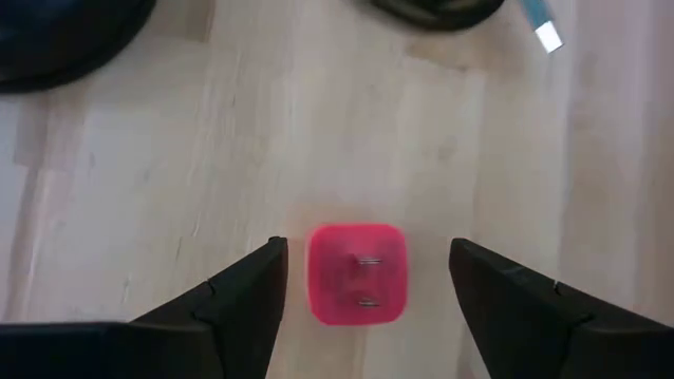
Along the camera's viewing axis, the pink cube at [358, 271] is 11 centimetres out.
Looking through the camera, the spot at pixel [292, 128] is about 15 centimetres away.
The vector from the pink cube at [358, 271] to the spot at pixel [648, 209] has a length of 16 centimetres.
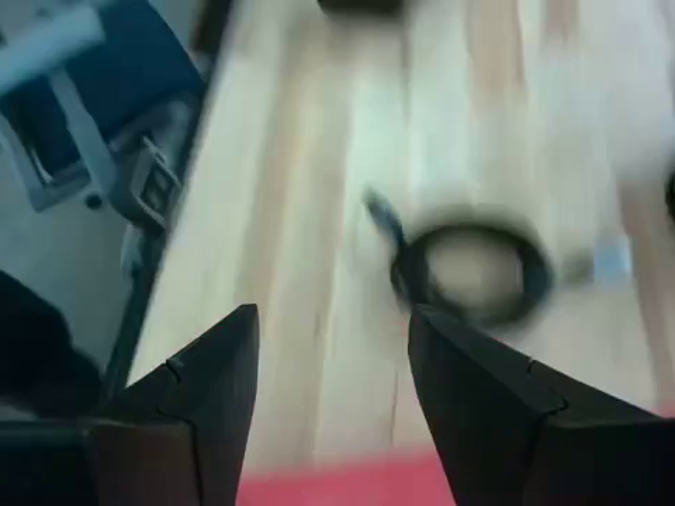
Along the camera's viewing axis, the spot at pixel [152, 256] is 36 centimetres out.
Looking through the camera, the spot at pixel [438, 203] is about 33 centimetres away.
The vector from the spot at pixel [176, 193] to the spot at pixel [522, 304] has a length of 27 centimetres.
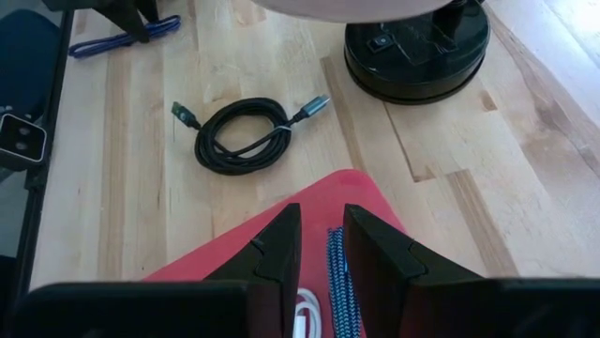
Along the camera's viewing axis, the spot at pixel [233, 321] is 3 centimetres out.
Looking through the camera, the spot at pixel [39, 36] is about 101 centimetres away.
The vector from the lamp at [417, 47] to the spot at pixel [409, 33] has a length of 2 centimetres.
